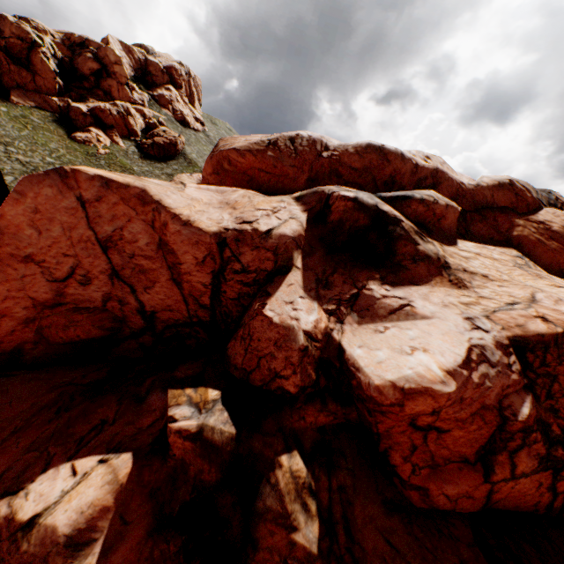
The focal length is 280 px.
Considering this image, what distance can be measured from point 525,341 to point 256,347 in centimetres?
1239

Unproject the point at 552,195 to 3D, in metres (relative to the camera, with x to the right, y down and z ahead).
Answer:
(26.19, -8.39, 27.25)

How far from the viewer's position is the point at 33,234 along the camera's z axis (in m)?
15.7

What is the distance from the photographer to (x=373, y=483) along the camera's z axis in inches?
484

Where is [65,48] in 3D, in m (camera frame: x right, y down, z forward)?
(-42.55, -46.02, 55.47)

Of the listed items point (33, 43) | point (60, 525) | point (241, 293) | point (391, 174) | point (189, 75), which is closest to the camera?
point (60, 525)

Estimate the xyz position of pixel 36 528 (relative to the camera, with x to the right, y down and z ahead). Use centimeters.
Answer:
(-861, 865, 990)

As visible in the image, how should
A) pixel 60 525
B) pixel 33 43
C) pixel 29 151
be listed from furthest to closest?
pixel 33 43
pixel 29 151
pixel 60 525

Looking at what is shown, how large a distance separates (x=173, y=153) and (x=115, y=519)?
58.9 m

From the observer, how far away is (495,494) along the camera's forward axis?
11.7 m

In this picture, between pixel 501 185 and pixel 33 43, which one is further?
pixel 33 43

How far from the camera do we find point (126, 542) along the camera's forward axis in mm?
10602

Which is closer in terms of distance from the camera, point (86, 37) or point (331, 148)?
point (331, 148)

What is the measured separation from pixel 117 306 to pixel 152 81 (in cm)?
7571

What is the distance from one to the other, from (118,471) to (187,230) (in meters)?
11.8

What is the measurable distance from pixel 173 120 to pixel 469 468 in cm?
8046

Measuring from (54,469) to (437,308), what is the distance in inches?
732

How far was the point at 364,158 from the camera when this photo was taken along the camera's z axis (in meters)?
22.8

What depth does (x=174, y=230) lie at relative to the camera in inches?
633

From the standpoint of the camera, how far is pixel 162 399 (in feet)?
44.0

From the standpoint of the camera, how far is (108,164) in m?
46.6

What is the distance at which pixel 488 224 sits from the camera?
23250 mm
